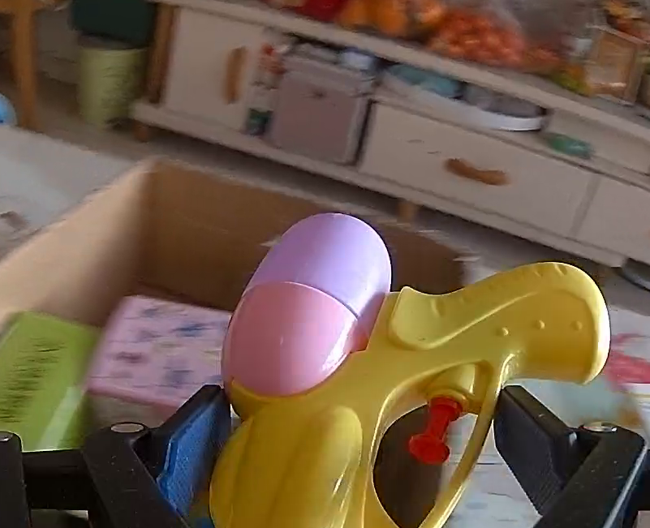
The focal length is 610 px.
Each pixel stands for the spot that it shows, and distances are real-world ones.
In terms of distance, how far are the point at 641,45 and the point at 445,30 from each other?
1.667 ft

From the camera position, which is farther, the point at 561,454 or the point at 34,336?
the point at 34,336

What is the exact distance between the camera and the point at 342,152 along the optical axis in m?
1.363

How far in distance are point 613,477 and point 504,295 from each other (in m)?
0.092

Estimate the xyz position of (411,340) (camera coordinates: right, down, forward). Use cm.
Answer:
(2.2, 2.0, 15.4)

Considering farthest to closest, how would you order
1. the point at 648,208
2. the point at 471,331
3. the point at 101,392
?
the point at 648,208
the point at 101,392
the point at 471,331

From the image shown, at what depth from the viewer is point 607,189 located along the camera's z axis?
1263 mm

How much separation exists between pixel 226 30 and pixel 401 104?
17.20 inches

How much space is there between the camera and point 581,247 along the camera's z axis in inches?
52.93

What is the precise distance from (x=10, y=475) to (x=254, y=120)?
1383 millimetres

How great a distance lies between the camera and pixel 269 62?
4.364 feet

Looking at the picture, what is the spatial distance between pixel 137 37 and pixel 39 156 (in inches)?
39.98

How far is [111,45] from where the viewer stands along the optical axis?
145.2 cm

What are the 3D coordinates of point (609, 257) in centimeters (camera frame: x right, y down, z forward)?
(67.3, -1.5, 133.5)

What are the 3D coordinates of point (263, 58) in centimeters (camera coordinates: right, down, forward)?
(-14.4, -46.6, 132.8)

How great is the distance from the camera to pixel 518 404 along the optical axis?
12.7 centimetres

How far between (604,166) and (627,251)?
218 mm

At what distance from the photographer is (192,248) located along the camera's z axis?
346 millimetres

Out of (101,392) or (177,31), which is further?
(177,31)

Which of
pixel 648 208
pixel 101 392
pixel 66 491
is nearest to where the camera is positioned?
pixel 66 491

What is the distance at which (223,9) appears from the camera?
1286 millimetres

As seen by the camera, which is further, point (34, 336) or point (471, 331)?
point (34, 336)

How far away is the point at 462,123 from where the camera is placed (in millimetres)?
1295
